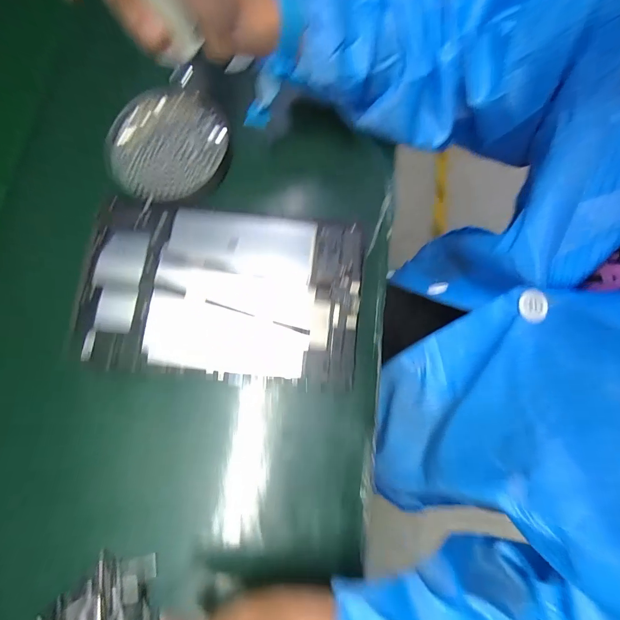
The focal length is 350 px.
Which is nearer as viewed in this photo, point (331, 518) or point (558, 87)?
point (558, 87)

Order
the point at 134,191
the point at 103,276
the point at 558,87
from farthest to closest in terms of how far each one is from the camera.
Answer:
1. the point at 134,191
2. the point at 103,276
3. the point at 558,87

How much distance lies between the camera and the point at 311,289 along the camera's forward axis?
315mm

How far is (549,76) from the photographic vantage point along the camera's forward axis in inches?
10.50

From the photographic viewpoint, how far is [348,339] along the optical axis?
0.31 m

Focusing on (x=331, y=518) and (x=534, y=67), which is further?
(x=331, y=518)

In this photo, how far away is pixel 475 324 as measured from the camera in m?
0.27

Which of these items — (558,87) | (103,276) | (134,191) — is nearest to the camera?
(558,87)

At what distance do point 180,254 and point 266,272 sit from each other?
0.08 m

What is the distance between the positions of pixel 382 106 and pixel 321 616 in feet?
1.37

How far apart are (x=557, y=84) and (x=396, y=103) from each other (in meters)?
0.12

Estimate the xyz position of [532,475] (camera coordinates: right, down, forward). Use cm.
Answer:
(12.6, 9.3, 19.9)

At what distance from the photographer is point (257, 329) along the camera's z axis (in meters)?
0.31

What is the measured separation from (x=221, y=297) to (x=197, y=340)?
4.3cm

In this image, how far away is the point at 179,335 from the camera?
0.31 m

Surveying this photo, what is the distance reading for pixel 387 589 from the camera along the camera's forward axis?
0.850 feet

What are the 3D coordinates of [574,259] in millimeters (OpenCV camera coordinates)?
(147, -28, 196)

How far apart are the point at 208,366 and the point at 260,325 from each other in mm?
56

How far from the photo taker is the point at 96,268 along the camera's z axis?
1.019ft

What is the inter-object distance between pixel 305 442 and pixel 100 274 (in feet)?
0.78

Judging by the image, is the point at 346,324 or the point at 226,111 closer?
the point at 346,324

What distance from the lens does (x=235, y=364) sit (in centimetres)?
30.2

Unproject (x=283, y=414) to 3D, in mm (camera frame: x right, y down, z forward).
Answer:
(-24, 94, 316)
